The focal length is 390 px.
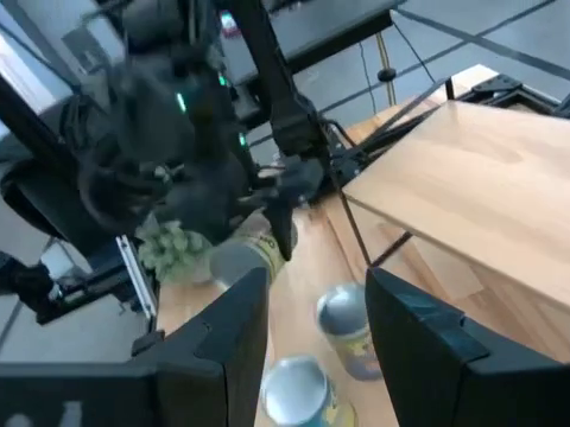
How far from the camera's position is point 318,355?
0.485 metres

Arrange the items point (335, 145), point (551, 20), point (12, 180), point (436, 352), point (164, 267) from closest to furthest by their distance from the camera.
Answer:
point (436, 352), point (164, 267), point (335, 145), point (12, 180), point (551, 20)

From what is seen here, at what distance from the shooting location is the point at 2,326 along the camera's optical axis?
2422mm

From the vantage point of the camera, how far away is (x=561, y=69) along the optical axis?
2.118 metres

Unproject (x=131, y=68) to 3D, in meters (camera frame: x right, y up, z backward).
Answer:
(-0.112, 0.106, -0.279)

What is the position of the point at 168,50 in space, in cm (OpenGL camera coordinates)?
(-9.0, 12.6, -29.7)

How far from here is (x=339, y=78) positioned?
311.3 centimetres

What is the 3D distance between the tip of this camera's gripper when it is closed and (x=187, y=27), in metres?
0.276

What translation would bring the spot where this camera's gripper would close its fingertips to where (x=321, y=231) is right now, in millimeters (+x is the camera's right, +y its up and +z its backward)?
(50, -12, -537)

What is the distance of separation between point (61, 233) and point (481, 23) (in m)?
3.124

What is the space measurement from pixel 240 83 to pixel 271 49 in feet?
1.590

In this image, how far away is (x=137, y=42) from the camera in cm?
29.3

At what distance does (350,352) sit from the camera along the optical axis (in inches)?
15.53

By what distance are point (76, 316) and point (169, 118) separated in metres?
2.282

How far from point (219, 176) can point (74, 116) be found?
5.033 feet

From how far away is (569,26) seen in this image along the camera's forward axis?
2.397 metres

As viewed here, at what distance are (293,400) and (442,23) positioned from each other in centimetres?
353.2

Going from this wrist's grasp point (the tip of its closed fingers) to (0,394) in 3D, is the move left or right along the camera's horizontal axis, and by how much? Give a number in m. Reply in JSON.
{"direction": "left", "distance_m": 0.037}

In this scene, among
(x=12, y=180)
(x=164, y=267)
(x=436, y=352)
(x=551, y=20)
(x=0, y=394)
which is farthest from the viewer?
(x=551, y=20)

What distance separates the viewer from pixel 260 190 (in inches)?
14.60

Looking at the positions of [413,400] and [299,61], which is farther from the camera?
[299,61]

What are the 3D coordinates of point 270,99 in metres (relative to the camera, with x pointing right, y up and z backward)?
(-0.024, 0.183, -0.617)

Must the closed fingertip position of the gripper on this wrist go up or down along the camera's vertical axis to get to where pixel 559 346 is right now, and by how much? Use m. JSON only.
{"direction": "down", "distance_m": 0.115}

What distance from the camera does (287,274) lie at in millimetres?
607

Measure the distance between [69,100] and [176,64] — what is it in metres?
1.577

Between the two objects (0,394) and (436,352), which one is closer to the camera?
(0,394)

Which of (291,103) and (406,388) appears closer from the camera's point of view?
(406,388)
